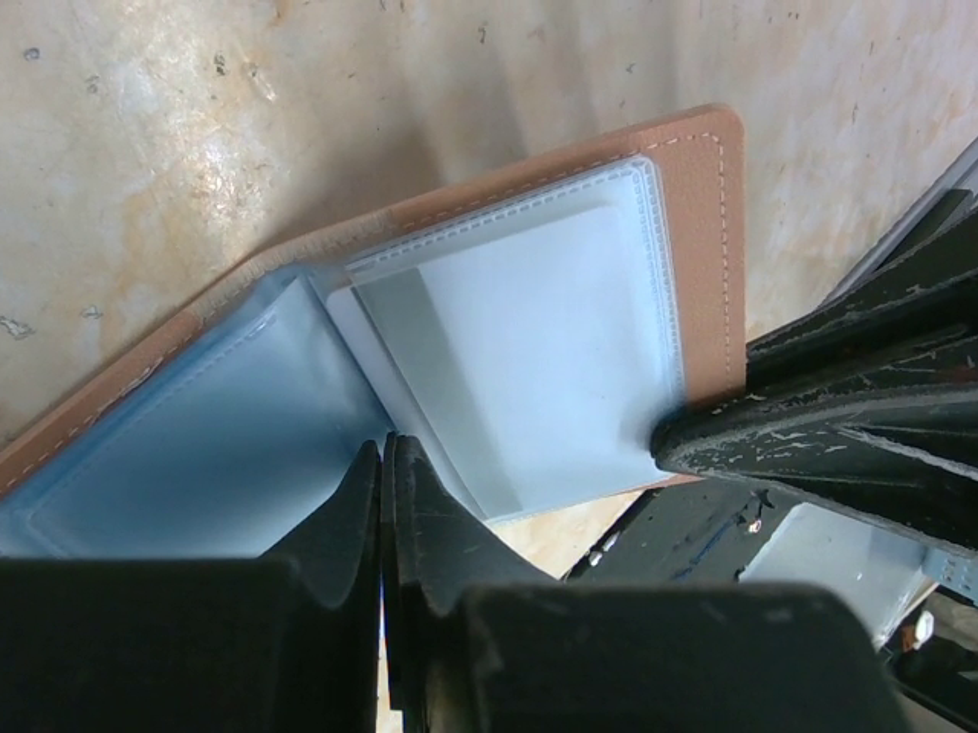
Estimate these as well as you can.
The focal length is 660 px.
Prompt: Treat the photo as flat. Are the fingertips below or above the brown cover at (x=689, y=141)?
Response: In the photo, the fingertips are below the brown cover at (x=689, y=141).

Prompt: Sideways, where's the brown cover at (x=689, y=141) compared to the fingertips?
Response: 1.9 in to the right to line up with the brown cover at (x=689, y=141).

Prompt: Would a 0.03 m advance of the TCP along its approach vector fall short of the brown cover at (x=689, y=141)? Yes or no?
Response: no

